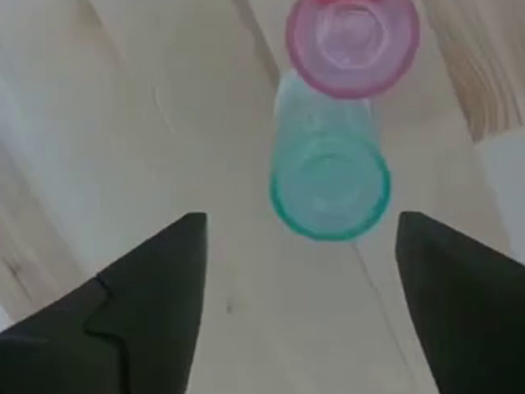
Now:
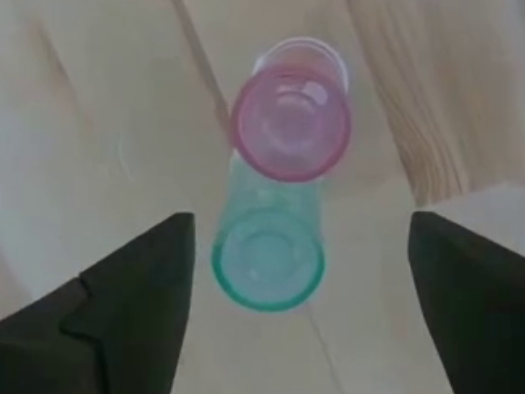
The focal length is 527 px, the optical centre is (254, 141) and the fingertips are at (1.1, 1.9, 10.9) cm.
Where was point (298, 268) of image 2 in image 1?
[362, 190]
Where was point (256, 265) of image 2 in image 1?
[318, 191]
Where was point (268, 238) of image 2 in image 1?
[330, 161]
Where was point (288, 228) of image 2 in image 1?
[349, 150]
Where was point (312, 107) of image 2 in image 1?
[376, 15]
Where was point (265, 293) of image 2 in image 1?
[328, 220]
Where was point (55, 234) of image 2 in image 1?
[99, 191]
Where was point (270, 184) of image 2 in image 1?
[328, 106]
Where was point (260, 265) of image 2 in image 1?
[323, 190]
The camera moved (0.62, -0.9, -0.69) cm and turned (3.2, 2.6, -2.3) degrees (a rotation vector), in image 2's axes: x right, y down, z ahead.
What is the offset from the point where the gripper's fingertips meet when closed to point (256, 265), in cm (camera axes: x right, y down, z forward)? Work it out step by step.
In image 1: (318, 191)
Lens distortion: small
Without the rotation = (318, 191) rotated by (-3.2, -2.6, 2.3) degrees = (292, 223)
Disparity in y = 223 − 265 = -42 px
Pixels from centre = 223 − 141 = 82 px
Depth = (focal length × move down − pixels from centre × move ahead) ÷ disparity = (527 × (-0.9) − 82 × (-0.69)) ÷ (-42) = (-474.3 − (-56.58)) ÷ (-42) = -417.72 ÷ (-42) = 9.9 cm
Right of the camera = (x − centre x) × depth ÷ focal length = (256 − 254) × 9.9 ÷ 527 = 0.0 cm
Down from the camera = (y − centre y) × depth ÷ focal length = (265 − 141) × 9.9 ÷ 527 = 2.3 cm
From the fingertips = (right, down, depth) − fingertips = (0.0, 2.3, 9.9) − (1.1, 1.9, 10.9) = (-1.1, 0.4, -1.0) cm
If I closed now, would that point be between the fingertips? yes
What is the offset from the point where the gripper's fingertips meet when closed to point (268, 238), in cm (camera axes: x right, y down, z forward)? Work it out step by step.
In image 1: (330, 161)
Lens distortion: small
Without the rotation = (330, 161) rotated by (-3.2, -2.6, 2.3) degrees = (305, 193)
Disparity in y = 193 − 238 = -45 px
Pixels from centre = 193 − 141 = 52 px
Depth = (focal length × move down − pixels from centre × move ahead) ÷ disparity = (527 × (-0.9) − 52 × (-0.69)) ÷ (-45) = (-474.3 − (-35.88)) ÷ (-45) = -438.42 ÷ (-45) = 9.7 cm
Right of the camera = (x − centre x) × depth ÷ focal length = (268 − 254) × 9.7 ÷ 527 = 0.3 cm
Down from the camera = (y − centre y) × depth ÷ focal length = (238 − 141) × 9.7 ÷ 527 = 1.8 cm
From the fingertips = (right, down, depth) − fingertips = (0.3, 1.8, 9.7) − (1.1, 1.9, 10.9) = (-0.8, -0.1, -1.2) cm
If I closed now, would that point be between the fingertips? yes
